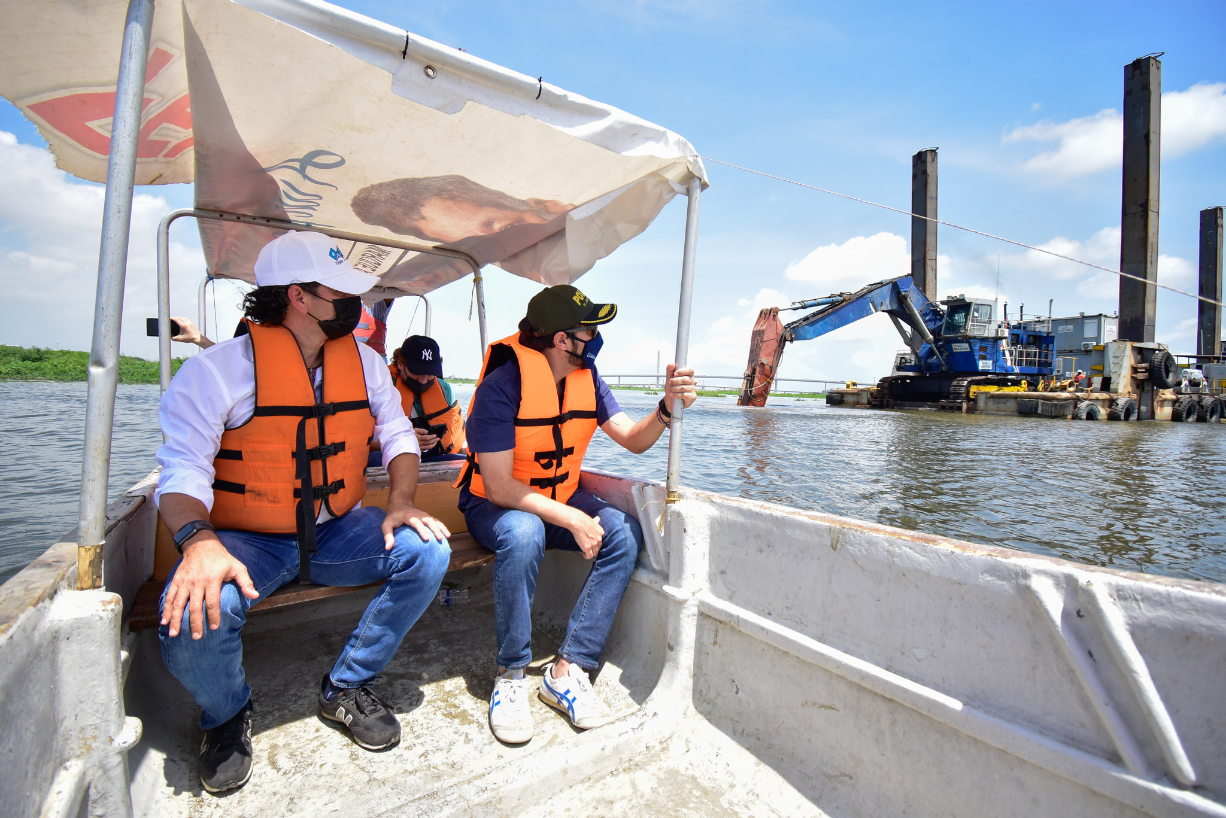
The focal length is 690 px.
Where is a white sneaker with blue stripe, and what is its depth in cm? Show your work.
Location: (512, 708)
Edge pixels: (510, 671), (512, 744)
Apparent size = sqrt((512 - 510)^2 + (744 - 671)^2) = 73 px
Real size: about 16.7 cm
Distance from the camera = focal length * real size / apparent size = 690 * 16.7 / 73 = 157.8 cm
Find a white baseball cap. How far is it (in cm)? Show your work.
Location: (309, 264)
Edge pixels: (260, 254), (378, 277)
Apparent size = sqrt((378 - 260)^2 + (277 - 254)^2) = 120 px
Real size: about 26.9 cm
Distance from the camera = focal length * real size / apparent size = 690 * 26.9 / 120 = 154.7 cm
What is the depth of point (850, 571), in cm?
136.7
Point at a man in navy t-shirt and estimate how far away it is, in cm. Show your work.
Location: (548, 498)
Edge pixels: (530, 737), (559, 285)
Apparent size = sqrt((559 - 530)^2 + (737 - 285)^2) = 453 px
Real size: about 117.0 cm
Distance from the camera = focal length * real size / apparent size = 690 * 117.0 / 453 = 178.2 cm
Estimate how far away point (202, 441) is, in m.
1.41
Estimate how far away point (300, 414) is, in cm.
152.8
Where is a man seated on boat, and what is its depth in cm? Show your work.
Location: (254, 510)
Edge pixels: (239, 785), (303, 236)
Apparent size = sqrt((303 - 239)^2 + (785 - 236)^2) = 553 px
Real size: about 121.6 cm
Distance from the camera = focal length * real size / apparent size = 690 * 121.6 / 553 = 151.7 cm
